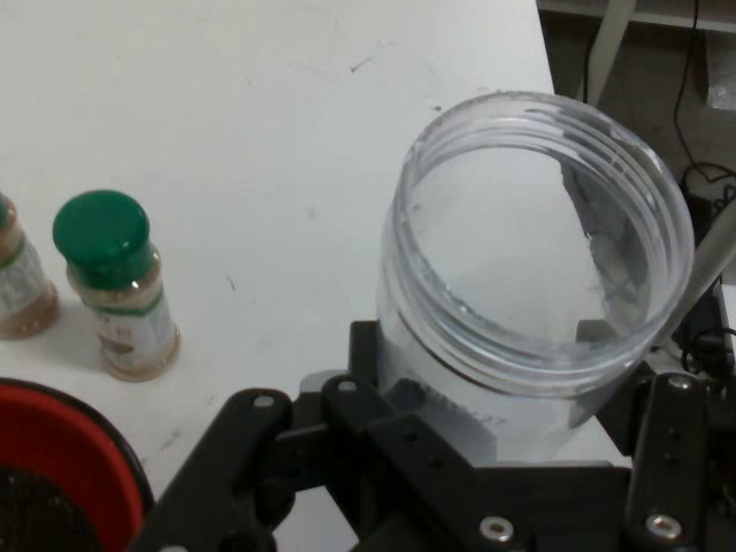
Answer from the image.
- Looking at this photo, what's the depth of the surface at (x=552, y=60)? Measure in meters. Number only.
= 1.397
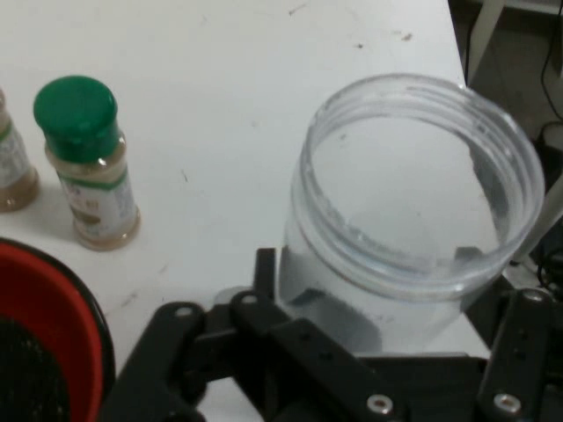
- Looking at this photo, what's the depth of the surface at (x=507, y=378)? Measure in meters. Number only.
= 0.103
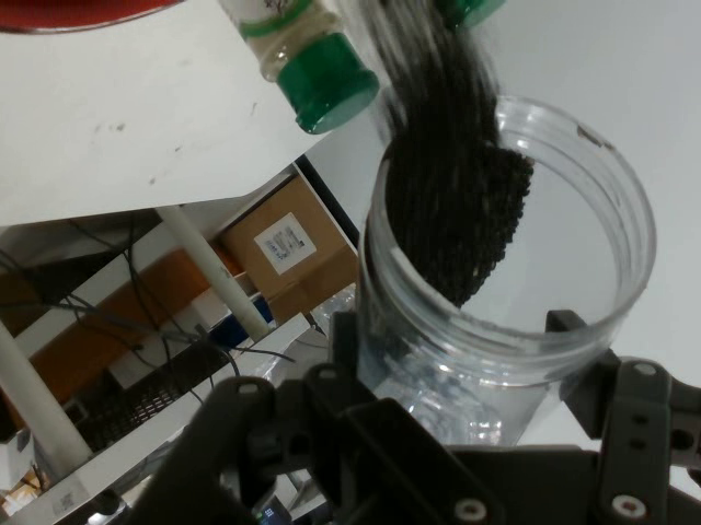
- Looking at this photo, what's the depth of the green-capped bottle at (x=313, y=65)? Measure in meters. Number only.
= 0.248
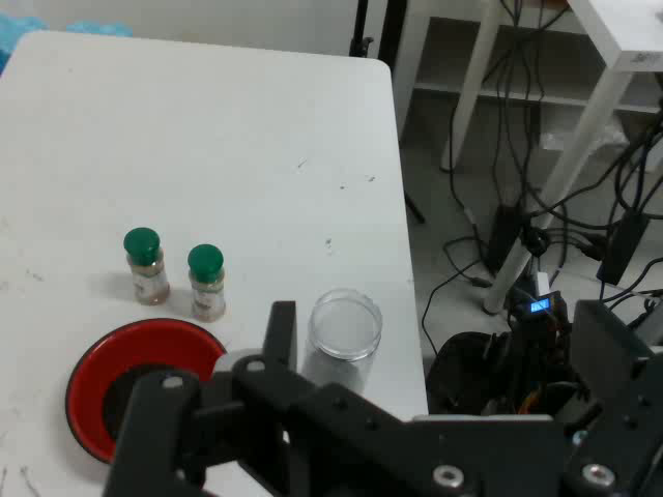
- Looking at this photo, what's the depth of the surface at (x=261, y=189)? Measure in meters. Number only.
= 0.856
